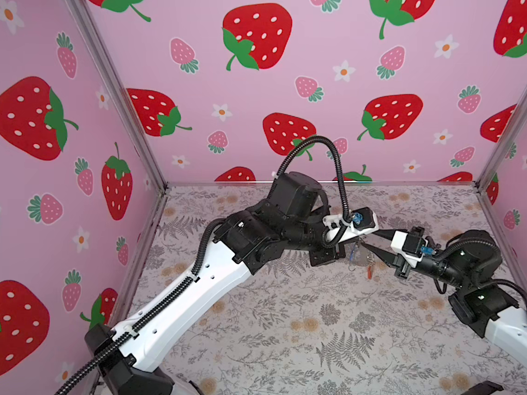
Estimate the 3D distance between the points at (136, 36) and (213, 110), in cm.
27.0
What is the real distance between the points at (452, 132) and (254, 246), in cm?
91.9
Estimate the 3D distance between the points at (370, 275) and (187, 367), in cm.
51.2
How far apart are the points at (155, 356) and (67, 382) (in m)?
0.090
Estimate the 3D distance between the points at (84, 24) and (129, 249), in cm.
62.4
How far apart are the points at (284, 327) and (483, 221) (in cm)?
75.6
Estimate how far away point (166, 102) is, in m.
1.021
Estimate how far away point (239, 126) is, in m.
1.102
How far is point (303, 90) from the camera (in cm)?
100.5
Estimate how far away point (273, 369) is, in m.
0.839
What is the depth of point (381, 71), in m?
0.963
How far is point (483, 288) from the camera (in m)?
0.591
